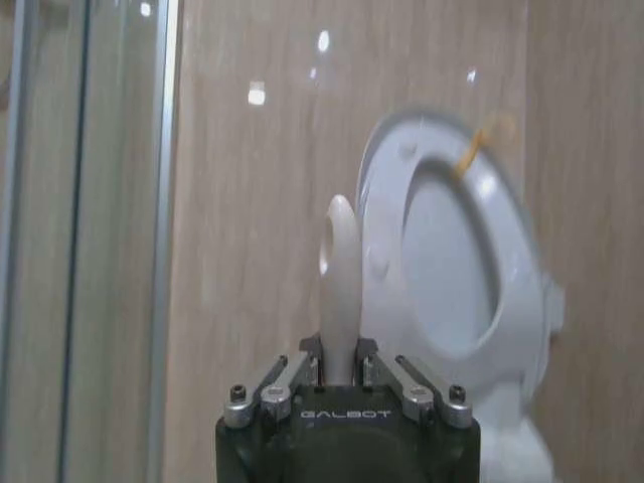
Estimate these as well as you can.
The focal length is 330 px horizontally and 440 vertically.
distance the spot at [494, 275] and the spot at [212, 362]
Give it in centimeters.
65.5 centimeters

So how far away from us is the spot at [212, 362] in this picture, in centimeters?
80.5 centimeters

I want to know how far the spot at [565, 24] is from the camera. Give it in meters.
0.934 meters

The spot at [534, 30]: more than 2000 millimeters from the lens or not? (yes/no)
No

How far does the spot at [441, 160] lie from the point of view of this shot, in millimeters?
693 millimeters

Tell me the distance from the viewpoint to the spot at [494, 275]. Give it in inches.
25.3 inches

